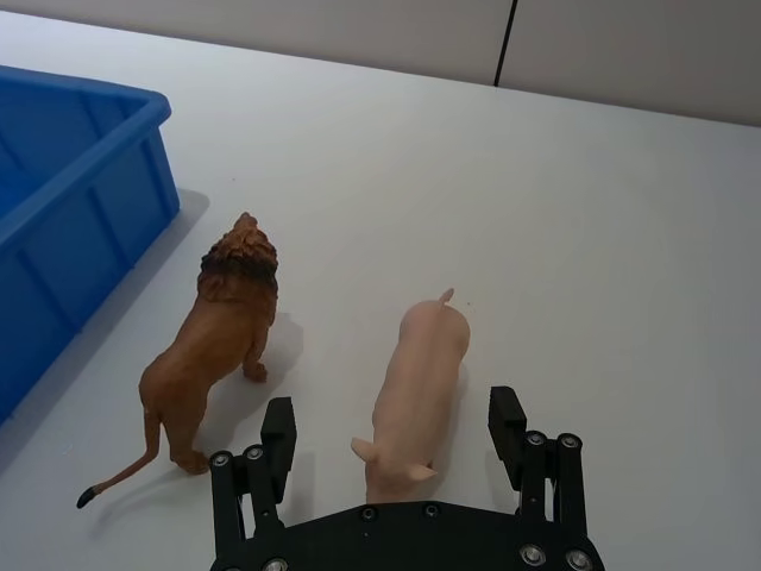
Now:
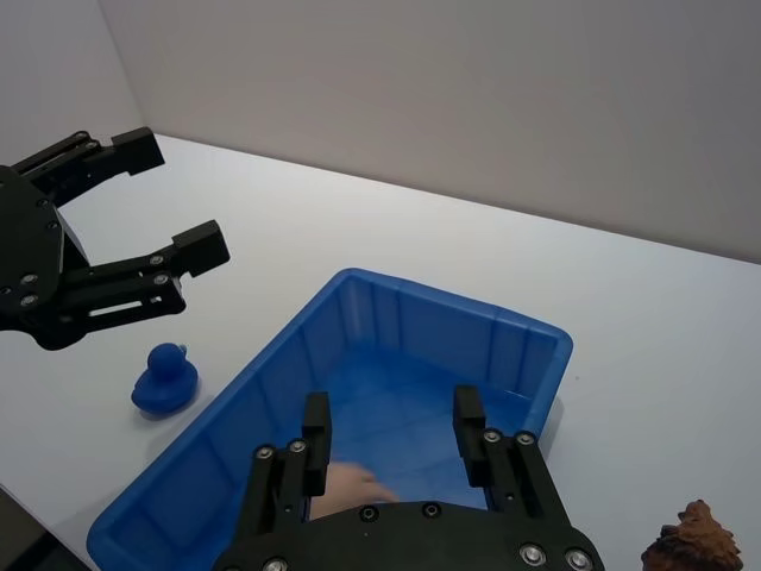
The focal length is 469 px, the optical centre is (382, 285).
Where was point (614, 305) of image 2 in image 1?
[296, 115]
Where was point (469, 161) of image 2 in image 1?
out of view
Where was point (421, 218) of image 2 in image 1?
[99, 53]
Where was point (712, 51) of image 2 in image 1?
out of view
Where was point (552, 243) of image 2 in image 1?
[248, 69]
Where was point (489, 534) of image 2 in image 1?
on the gripper
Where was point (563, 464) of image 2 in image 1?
[193, 251]
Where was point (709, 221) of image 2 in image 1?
[402, 38]
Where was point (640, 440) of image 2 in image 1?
[286, 220]
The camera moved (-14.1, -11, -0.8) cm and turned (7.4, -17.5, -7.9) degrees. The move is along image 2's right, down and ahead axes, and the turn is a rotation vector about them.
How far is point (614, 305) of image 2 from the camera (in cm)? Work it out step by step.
Same point in image 1: (296, 115)
Lens distortion: small
Corrected for the turn = (296, 115) rotated by (-7.4, 17.5, 7.9) degrees = (460, 181)
Parallax in x = 460 - 614 = -154 px
Pixels from centre = 460 - 382 = 78 px
Depth = (focal length * move right - pixels from centre * move ahead) / parallax = (469 * (-14.1) - 78 * (-0.8)) / (-154) = (-6612.9 - (-62.4)) / (-154) = -6550.5 / (-154) = 42.5 cm
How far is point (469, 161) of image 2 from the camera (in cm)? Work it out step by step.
Same point in image 1: out of view, so can't triangulate
Depth: about 57.1 cm
